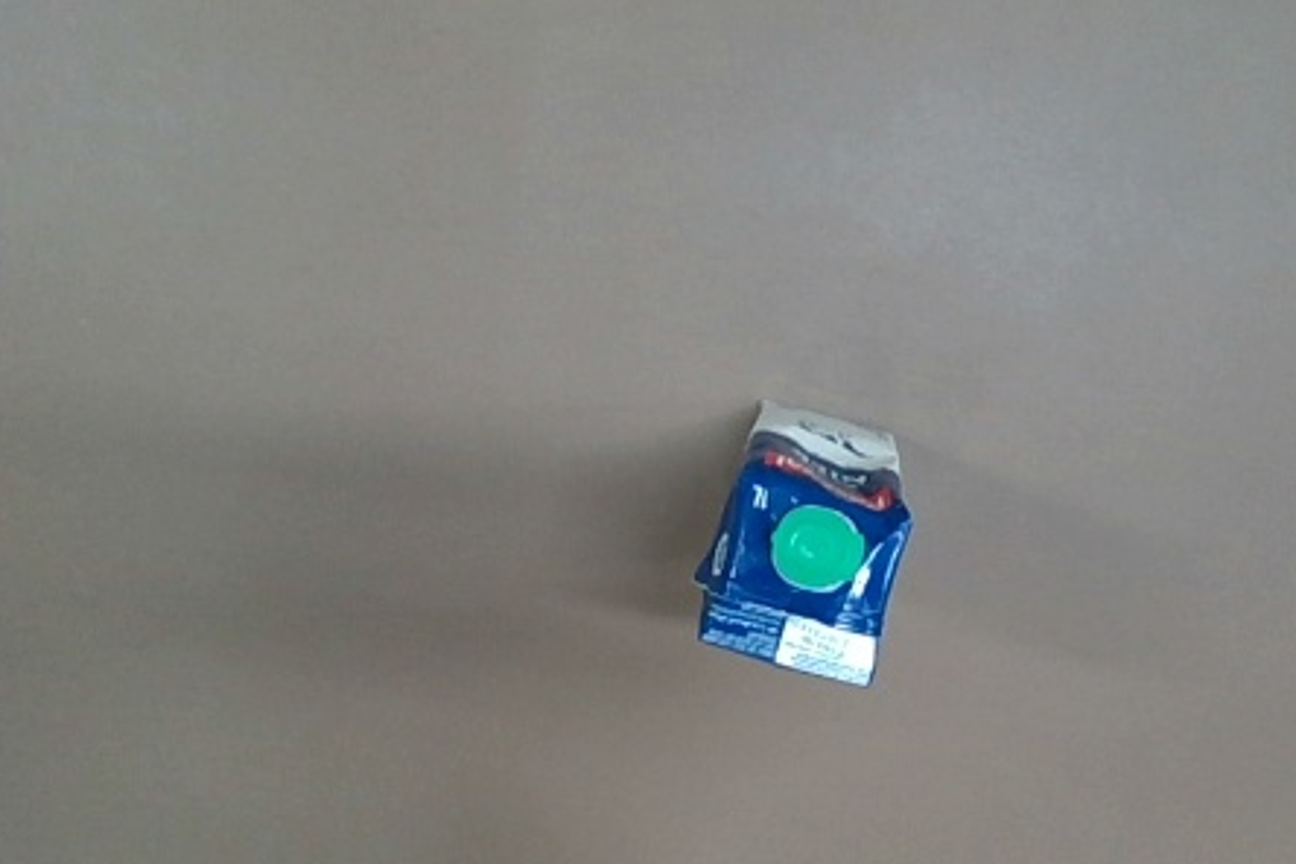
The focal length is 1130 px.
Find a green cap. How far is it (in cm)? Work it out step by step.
Position in the image: (818, 553)
Opposite edges: (772, 548), (865, 548)
Size in the image = 865 - 772 = 93 px
Real size: about 3.6 cm
Depth = focal length * real size / size in the image = 1130 * 3.6 / 93 = 43.7 cm
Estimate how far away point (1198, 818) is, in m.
0.671
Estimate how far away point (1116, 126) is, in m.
0.598
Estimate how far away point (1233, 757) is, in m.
0.664
